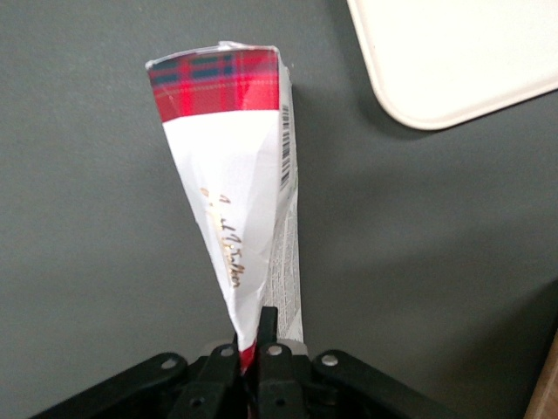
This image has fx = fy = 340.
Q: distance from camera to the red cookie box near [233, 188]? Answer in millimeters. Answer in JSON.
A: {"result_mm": 102}
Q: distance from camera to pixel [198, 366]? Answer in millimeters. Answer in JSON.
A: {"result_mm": 116}
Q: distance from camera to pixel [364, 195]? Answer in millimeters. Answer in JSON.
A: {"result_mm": 207}
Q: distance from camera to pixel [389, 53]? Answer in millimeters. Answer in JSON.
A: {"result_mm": 186}
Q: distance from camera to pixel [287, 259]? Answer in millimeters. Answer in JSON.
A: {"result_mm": 171}
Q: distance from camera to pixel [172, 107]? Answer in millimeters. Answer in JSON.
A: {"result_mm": 99}
